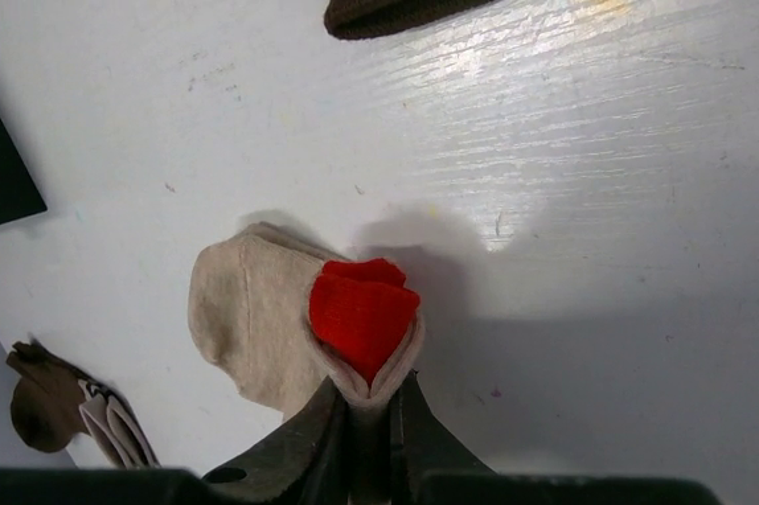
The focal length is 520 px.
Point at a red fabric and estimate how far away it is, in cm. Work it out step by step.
Position in the image: (362, 311)
Edge pixels: (318, 278), (401, 339)
Size in the image = √((401 − 318)² + (339 − 278)²) = 103 px
True size ≈ 2.5 cm
Depth = focal length × true size / size in the image = 520 × 2.5 / 103 = 12.6 cm
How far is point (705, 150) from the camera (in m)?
0.089
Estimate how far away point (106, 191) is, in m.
0.238
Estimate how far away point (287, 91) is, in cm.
14.2
